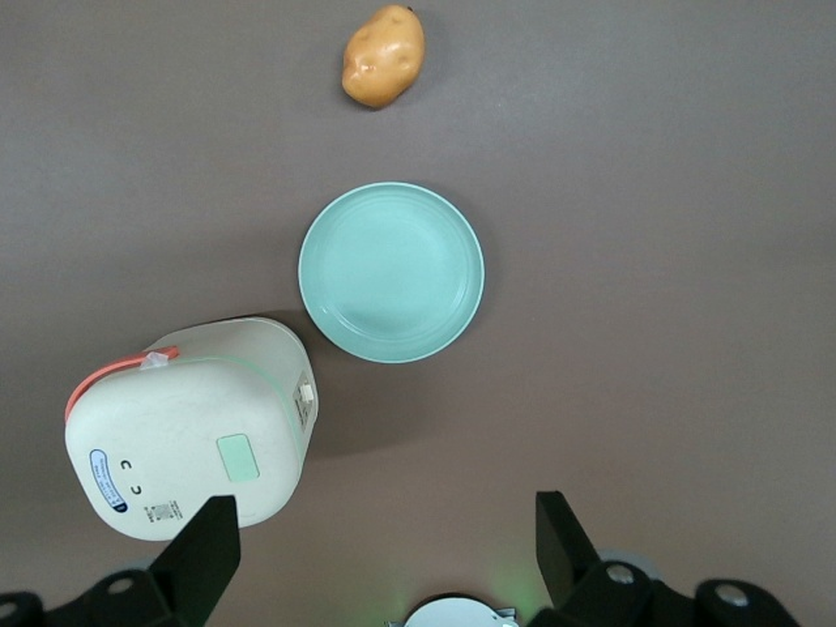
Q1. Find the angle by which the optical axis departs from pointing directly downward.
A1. 17°.

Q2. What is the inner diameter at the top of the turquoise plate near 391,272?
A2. 18.6 cm.

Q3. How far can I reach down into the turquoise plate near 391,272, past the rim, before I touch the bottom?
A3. 1.5 cm.

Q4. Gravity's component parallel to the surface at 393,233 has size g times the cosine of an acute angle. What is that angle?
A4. 89°.

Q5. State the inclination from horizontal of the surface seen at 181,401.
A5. 14°.

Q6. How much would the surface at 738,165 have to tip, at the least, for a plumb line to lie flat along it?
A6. 90°.

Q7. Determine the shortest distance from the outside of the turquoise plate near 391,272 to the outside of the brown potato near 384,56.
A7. 7.2 cm.

